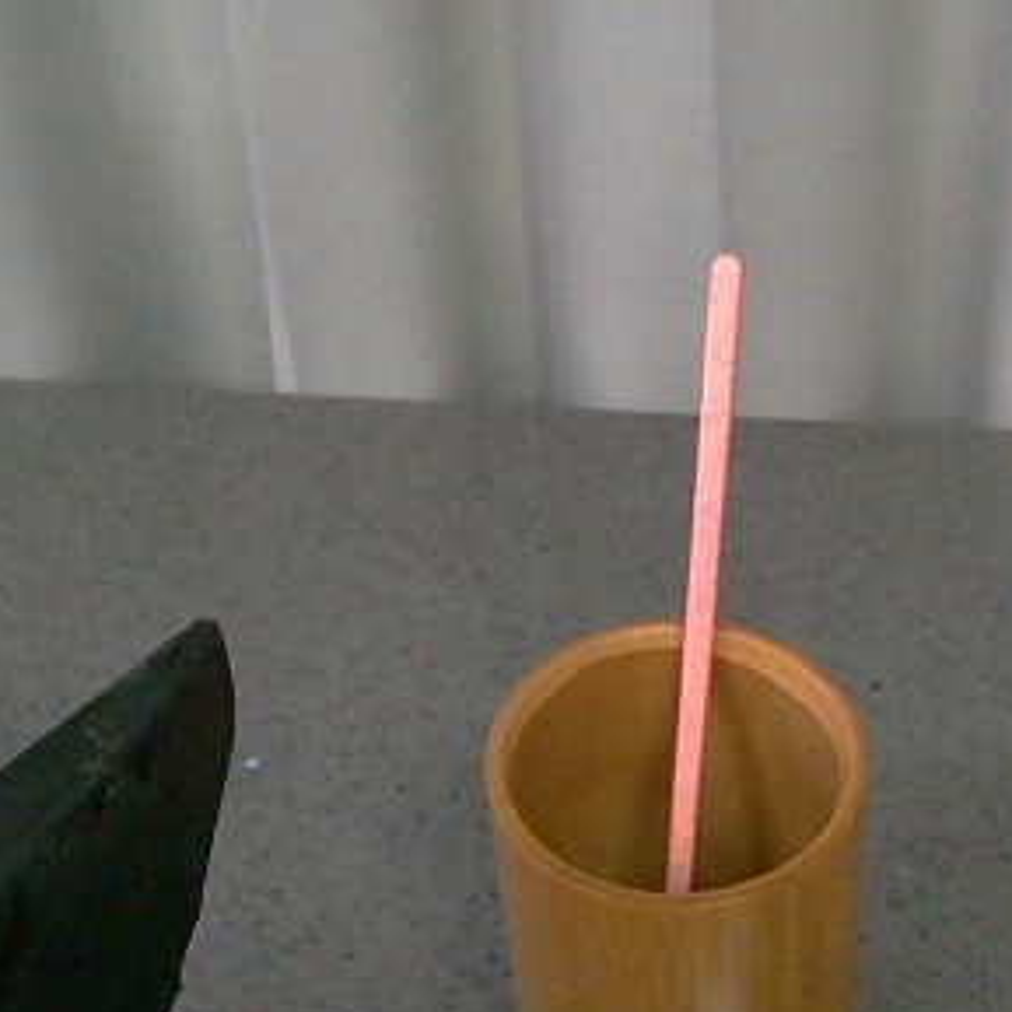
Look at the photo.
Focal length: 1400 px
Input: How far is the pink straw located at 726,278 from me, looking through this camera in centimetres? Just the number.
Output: 30.0
